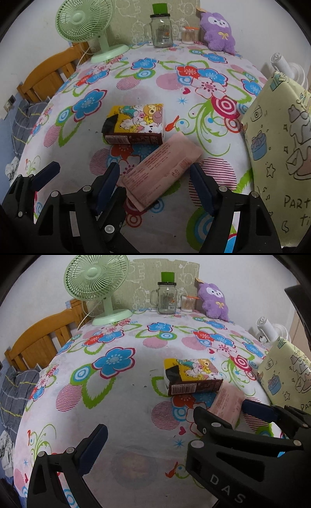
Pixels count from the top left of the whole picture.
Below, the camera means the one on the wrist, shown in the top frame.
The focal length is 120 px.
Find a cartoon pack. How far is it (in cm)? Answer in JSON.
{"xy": [136, 121], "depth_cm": 13.5}
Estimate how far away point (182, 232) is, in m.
0.085
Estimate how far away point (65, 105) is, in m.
0.229
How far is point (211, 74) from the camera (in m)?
0.224
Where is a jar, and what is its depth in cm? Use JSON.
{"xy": [162, 31], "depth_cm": 30.4}
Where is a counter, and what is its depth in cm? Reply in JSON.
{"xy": [136, 93], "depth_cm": 20.6}
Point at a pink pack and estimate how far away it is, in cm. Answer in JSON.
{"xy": [162, 167], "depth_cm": 11.7}
